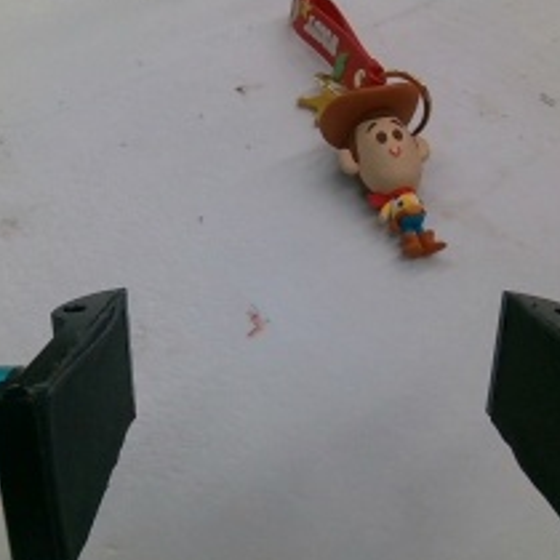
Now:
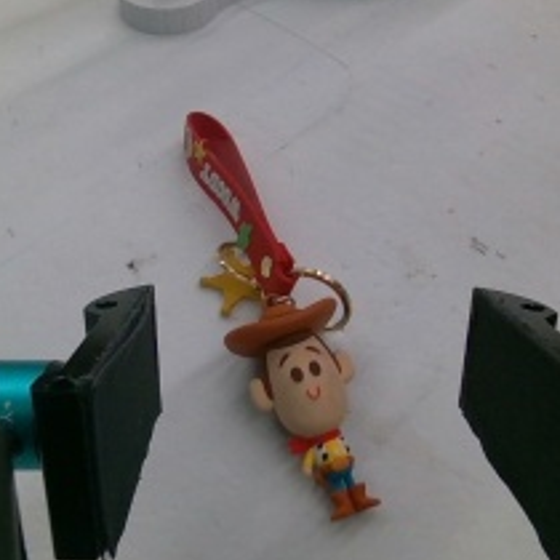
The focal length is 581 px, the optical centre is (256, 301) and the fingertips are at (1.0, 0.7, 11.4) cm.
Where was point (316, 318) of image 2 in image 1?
[400, 100]
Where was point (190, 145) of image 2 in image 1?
[297, 7]
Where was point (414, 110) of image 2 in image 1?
[496, 9]
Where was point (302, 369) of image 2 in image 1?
[386, 133]
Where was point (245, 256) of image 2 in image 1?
[339, 83]
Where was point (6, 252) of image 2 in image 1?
[133, 74]
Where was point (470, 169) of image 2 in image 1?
[544, 50]
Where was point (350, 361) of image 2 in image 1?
[427, 146]
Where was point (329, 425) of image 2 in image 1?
[406, 182]
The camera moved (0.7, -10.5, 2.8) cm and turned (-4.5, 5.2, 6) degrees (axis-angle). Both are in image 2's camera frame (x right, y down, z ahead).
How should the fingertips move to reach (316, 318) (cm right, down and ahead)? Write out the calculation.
Same point in image 1: (400, 100)
Lens distortion: small
With the camera's turn undone = (400, 100) rotated by (4.5, -5.2, -6) degrees = (324, 40)
Shift in y = 40 - 318 = -278 px
Pixels from centre = 40 - 301 = -261 px
Depth = (focal length × move down - pixels from centre × move ahead) / shift = (581 × (-10.5) - (-261) × 2.8) / (-278) = (-6100.5 - (-730.8)) / (-278) = -5369.7 / (-278) = 19.3 cm
Right of the camera = (x - centre x) × depth / focal length = (316 - 256) × 19.3 / 581 = 2.0 cm
Down from the camera = (y - centre y) × depth / focal length = (318 - 301) × 19.3 / 581 = 0.6 cm
From the fingertips = (right, down, depth) - fingertips = (2.0, 0.6, 19.3) - (1.0, 0.7, 11.4) = (1.0, -0.1, 7.9) cm
Would the fingertips close on that exact spot? no
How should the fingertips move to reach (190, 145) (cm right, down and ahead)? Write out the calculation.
Same point in image 1: (297, 7)
Lens distortion: small
With the camera's turn undone = (297, 7) rotated by (4.5, -5.2, -6) degrees = (210, -53)
Shift in y = -53 - 145 = -198 px
Pixels from centre = -53 - 301 = -354 px
Depth = (focal length × move down - pixels from centre × move ahead) / shift = (581 × (-10.5) - (-354) × 2.8) / (-198) = (-6100.5 - (-991.2)) / (-198) = -5109.3 / (-198) = 25.8 cm
Right of the camera = (x - centre x) × depth / focal length = (190 - 256) × 25.8 / 581 = -2.9 cm
Down from the camera = (y - centre y) × depth / focal length = (145 - 301) × 25.8 / 581 = -6.9 cm
From the fingertips = (right, down, depth) - fingertips = (-2.9, -6.9, 25.8) - (1.0, 0.7, 11.4) = (-3.9, -7.6, 14.4) cm
Would the fingertips close on that exact spot? no
